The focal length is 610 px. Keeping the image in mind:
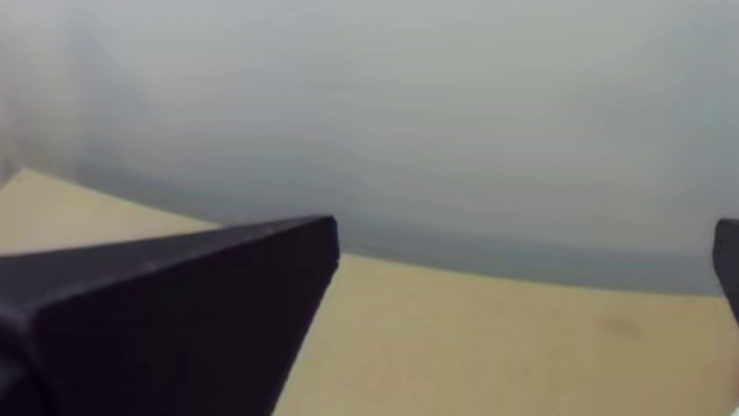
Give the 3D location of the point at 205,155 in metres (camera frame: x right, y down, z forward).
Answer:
(-0.236, -0.065, 0.849)

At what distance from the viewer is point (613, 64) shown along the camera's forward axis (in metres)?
0.501

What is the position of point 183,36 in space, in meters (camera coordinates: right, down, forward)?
(-0.238, -0.197, 0.714)

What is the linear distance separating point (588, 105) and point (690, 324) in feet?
0.742

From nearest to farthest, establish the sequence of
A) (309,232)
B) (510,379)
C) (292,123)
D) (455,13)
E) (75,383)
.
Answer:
(75,383), (309,232), (510,379), (455,13), (292,123)

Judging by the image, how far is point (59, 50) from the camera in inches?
34.36

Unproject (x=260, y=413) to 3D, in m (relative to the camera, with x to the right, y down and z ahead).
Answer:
(-0.018, 0.031, 0.089)

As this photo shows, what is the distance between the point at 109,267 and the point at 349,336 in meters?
0.501

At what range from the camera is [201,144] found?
835mm

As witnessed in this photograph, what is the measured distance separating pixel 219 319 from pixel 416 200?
64.7 cm

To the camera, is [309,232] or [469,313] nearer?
[309,232]

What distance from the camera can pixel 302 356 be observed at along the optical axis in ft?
1.802

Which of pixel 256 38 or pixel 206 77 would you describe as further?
pixel 206 77

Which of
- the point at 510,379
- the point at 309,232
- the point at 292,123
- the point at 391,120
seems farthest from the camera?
the point at 292,123

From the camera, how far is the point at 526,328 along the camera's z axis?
518 mm

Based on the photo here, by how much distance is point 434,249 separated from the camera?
0.770 meters

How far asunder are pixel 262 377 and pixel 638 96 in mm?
514

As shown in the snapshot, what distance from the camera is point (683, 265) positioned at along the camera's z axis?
2.059ft

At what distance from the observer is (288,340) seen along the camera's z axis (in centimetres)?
9.7

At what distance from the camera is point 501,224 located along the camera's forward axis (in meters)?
0.694

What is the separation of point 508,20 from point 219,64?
370 millimetres

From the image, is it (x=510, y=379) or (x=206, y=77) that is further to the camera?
(x=206, y=77)

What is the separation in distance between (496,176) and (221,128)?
37.2cm
